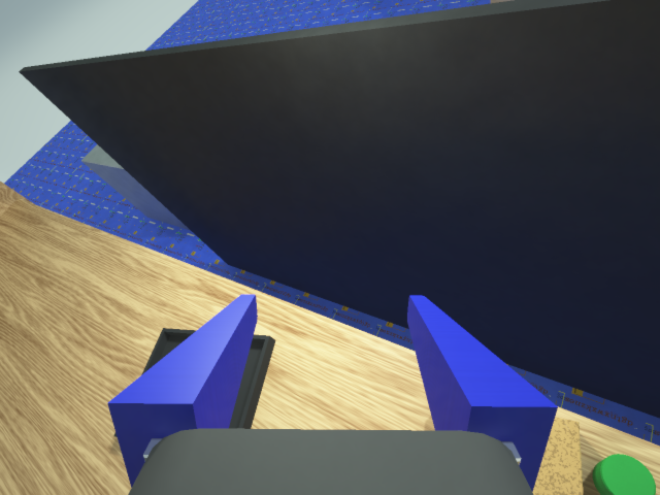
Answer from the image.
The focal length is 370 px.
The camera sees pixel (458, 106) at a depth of 444 millimetres.
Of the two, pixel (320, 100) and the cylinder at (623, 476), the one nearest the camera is the cylinder at (623, 476).
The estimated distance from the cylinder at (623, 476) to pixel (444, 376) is 255 millimetres.
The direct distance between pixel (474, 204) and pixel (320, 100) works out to 283 millimetres.
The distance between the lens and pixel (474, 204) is 575 millimetres.
